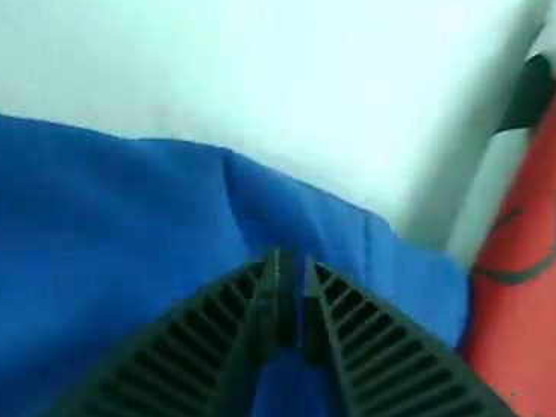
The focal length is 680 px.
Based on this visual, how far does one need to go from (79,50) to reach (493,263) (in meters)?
0.11

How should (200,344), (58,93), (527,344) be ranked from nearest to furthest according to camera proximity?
(200,344) → (527,344) → (58,93)

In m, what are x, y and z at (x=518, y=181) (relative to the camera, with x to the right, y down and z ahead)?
(0.056, -0.006, 0.155)

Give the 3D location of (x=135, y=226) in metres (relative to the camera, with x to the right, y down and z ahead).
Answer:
(-0.032, 0.004, 0.158)

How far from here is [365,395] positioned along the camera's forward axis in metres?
0.09

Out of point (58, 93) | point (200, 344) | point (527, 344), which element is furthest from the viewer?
point (58, 93)

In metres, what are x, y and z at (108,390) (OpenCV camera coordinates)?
(-0.023, 0.024, 0.096)

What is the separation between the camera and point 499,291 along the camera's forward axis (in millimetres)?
148

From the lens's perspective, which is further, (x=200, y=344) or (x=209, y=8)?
(x=209, y=8)

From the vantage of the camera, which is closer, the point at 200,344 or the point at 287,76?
the point at 200,344

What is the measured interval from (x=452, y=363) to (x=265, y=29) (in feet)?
0.35

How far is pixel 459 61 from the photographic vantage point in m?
0.18

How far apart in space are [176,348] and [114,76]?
3.54 inches

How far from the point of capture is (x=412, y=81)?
0.582ft

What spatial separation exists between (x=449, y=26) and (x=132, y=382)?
4.96 inches

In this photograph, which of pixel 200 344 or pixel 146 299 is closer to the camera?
pixel 200 344

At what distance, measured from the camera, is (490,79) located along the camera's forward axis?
0.18 m

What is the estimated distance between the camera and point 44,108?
0.561 feet

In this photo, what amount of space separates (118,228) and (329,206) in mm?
48

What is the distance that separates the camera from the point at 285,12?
17.4cm

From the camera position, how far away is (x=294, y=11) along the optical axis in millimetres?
174

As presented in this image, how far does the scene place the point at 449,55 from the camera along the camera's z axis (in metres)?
0.18

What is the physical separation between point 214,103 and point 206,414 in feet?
0.32
